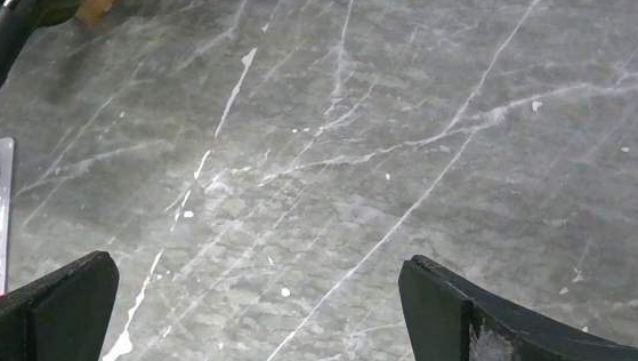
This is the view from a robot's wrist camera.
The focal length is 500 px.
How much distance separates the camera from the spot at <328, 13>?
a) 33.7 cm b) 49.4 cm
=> b
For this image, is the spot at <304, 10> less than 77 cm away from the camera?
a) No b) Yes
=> b
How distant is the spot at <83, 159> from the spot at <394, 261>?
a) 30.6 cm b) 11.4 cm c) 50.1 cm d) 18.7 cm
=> a
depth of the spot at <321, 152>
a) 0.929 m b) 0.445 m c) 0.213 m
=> b
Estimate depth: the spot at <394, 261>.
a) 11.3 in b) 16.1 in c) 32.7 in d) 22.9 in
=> b
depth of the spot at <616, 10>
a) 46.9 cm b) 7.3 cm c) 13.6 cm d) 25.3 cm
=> a
